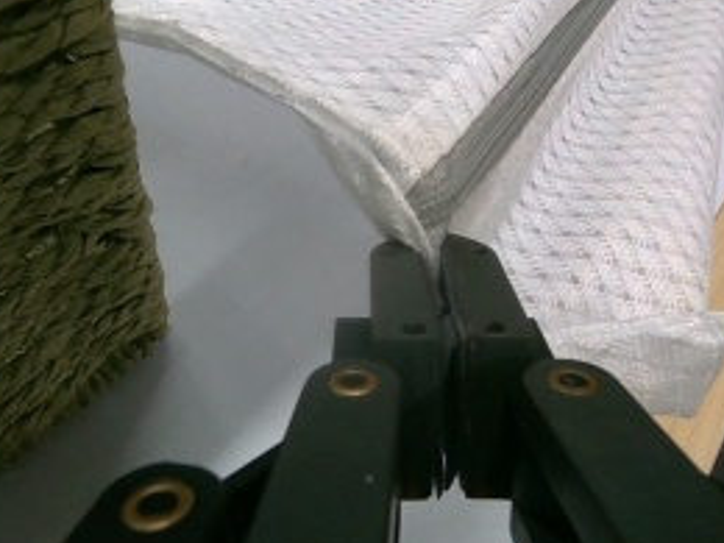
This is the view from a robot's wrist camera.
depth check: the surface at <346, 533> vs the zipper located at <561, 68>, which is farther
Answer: zipper located at <561, 68>
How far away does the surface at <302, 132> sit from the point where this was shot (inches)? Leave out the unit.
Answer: 7.9
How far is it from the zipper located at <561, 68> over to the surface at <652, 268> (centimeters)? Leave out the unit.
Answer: 8.0
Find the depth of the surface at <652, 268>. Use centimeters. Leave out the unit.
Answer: 13.9
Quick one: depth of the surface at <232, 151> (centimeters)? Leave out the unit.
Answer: 18.9
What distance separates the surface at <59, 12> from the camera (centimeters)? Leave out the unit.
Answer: 6.3
